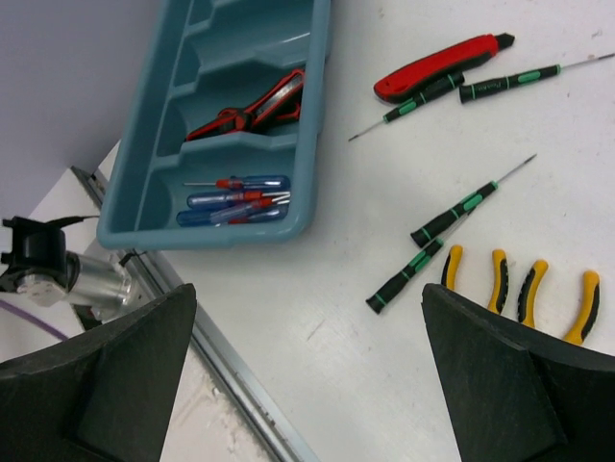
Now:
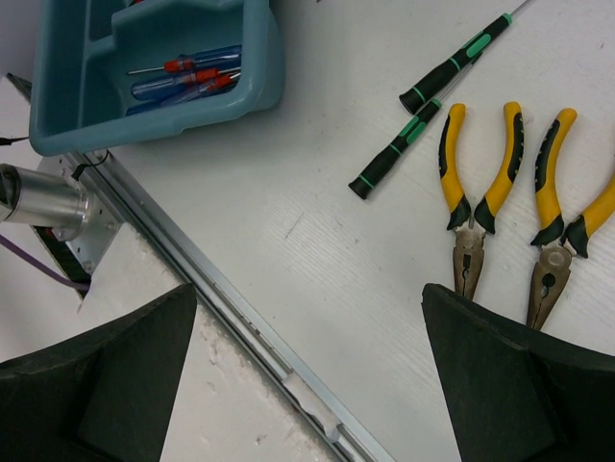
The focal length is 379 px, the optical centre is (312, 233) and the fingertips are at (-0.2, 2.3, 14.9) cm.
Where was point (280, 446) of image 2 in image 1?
out of view
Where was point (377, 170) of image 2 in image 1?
[389, 291]
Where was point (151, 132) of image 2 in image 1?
[206, 244]
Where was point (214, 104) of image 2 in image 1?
[266, 229]
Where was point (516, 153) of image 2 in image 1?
[502, 291]
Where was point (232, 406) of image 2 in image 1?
out of view
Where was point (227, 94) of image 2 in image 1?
[277, 223]
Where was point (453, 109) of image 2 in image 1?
[453, 249]
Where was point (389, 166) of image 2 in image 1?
[400, 288]
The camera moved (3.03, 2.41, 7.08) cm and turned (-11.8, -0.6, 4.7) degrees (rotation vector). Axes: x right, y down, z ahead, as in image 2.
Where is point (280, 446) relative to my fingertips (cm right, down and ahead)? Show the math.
Match in image 1: out of view, so can't triangulate
Depth ≈ 33.0 cm
Right of the camera ≈ -2.8 cm
Down from the camera ≈ 18.7 cm
From the fingertips = (right, down, depth) - fingertips = (-2.8, 18.7, 33.0) - (-0.2, 2.3, 14.9) = (-2.6, 16.4, 18.1) cm
Between the fingers? no
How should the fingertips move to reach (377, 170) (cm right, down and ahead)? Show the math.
Match in image 1: (389, 291)
Lens distortion: small
Without the rotation = (389, 291) rotated by (11.8, 0.6, -4.7) degrees = (394, 206)
Parallax in y = 206 - 170 = 36 px
Pixels from centre = 206 - 233 = -27 px
Depth = (focal length · move down - pixels from centre · move ahead) / parallax = (379 · 2.41 - (-27) · 7.08) / 36 = (913.39 - (-191.16)) / 36 = 1104.55 / 36 = 30.7 cm
Right of the camera = (x - centre x) · depth / focal length = (377 - 312) · 30.7 / 379 = 5.3 cm
Down from the camera = (y - centre y) · depth / focal length = (170 - 233) · 30.7 / 379 = -5.1 cm
From the fingertips = (right, down, depth) - fingertips = (5.3, -5.1, 30.7) - (-0.2, 2.3, 14.9) = (5.5, -7.4, 15.8) cm
Between the fingers? no
